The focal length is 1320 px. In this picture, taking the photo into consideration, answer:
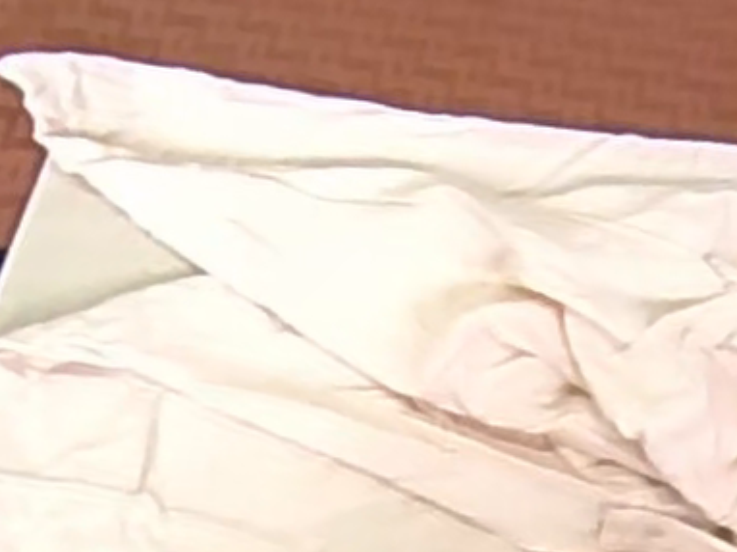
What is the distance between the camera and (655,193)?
19.05 inches

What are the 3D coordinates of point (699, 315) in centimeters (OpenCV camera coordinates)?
(11.3, 1.3, 44.0)

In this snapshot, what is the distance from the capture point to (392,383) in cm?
46.6

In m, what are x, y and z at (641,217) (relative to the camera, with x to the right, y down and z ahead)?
(0.099, -0.022, 0.469)

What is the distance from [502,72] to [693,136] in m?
0.09

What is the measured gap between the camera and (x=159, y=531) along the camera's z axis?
461mm

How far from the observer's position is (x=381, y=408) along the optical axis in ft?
1.52

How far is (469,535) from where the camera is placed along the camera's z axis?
1.456 feet

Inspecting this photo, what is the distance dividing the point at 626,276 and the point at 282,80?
0.598 feet

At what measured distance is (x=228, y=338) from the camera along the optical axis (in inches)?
18.99

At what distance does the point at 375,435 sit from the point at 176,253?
0.11 m

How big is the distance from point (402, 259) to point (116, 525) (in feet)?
0.44

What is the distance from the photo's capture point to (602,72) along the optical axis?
54.3 centimetres

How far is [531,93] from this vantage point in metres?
0.54

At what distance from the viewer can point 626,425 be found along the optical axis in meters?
0.42

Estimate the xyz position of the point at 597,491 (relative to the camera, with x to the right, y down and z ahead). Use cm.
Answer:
(7.7, 7.3, 43.8)

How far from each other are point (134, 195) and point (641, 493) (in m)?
0.22
